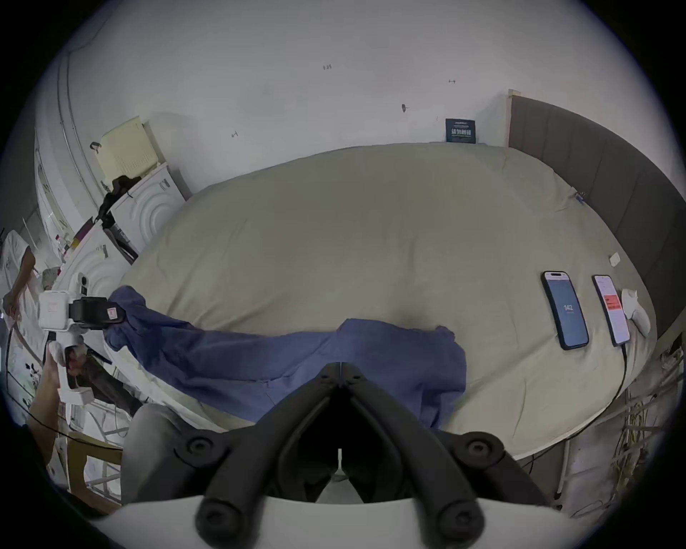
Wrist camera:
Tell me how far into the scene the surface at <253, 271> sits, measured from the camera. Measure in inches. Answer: About 16.1 in from the camera.
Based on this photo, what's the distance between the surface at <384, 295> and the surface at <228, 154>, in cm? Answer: Just about 136.7 cm.
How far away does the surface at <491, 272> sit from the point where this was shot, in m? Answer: Estimated at 0.289 m.
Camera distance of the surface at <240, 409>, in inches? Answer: Around 8.3 in.
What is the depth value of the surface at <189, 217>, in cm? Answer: Its depth is about 81.6 cm.
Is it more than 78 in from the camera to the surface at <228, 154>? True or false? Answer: False
